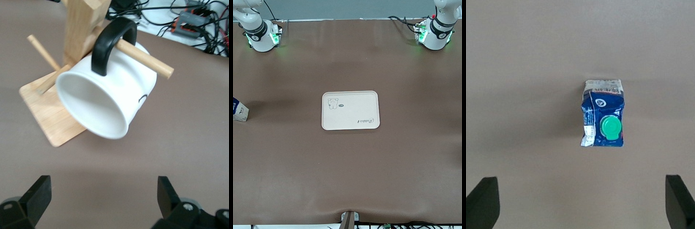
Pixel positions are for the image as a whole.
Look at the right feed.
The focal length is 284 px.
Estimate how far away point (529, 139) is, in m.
0.64
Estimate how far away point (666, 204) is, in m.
0.17
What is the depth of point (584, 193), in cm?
65.7
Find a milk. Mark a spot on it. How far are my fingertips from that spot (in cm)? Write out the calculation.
Where the fingertips would meet: pixel (582, 180), depth ≈ 16.4 cm
Milk: pixel (603, 123), depth ≈ 42.2 cm
Forward = object depth − fingertip depth = 42.2 − 16.4 = 25.8 cm
Right of the fingertips ≈ 1.4 cm
Down from the fingertips ≈ 0.9 cm
Straight-line distance = √(forward² + right² + down²) = √(25.8² + 1.4² + 0.9²) = 25.9 cm
